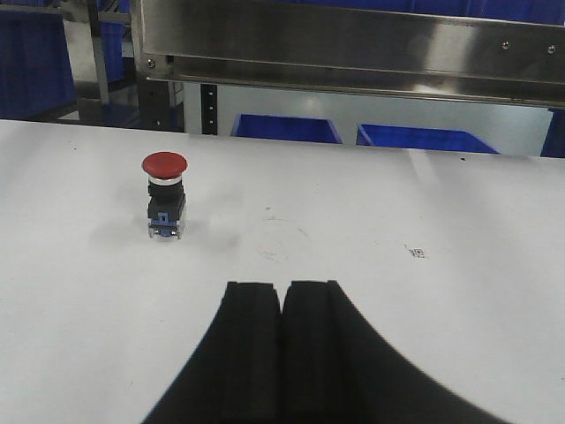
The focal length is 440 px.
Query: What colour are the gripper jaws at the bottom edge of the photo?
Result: The gripper jaws are black.
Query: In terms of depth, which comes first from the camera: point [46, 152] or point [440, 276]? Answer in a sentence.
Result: Weighing point [46, 152] against point [440, 276] for camera distance, the nearer is point [440, 276].
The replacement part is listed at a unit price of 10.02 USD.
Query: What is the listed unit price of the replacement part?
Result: 10.02 USD
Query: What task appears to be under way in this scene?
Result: A gripper appears to be approaching a component standing on a work surface, possibly to pick it up.
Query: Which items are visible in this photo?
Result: A push button, a white work surface, a metal rail, blue bins and dark gripper jaws.
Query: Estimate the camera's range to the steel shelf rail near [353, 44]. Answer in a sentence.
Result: The distance from the camera to the steel shelf rail near [353, 44] comes out to 20.8 inches.
